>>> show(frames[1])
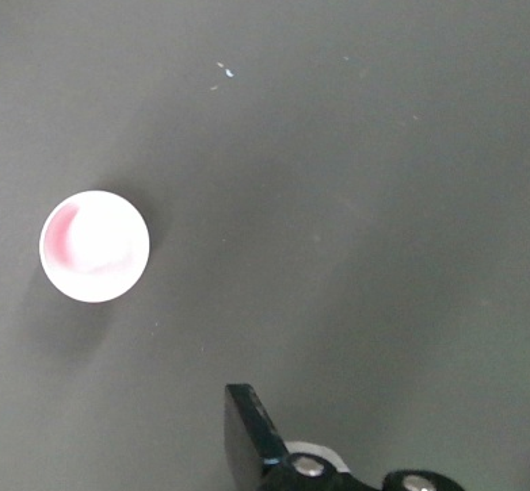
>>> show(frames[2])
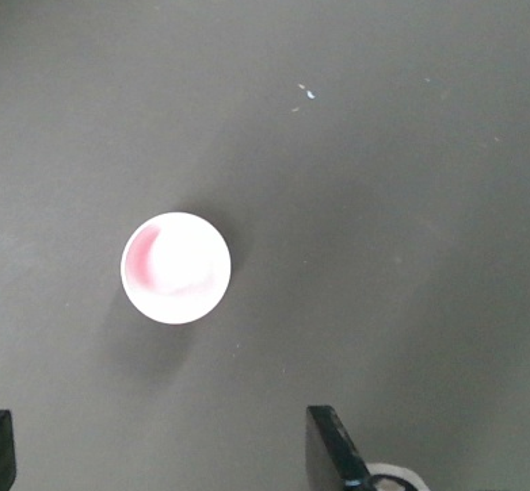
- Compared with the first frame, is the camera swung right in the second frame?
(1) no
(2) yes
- (1) no
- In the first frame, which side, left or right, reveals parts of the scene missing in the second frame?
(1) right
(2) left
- (1) right
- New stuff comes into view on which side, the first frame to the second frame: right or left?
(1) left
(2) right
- (1) left
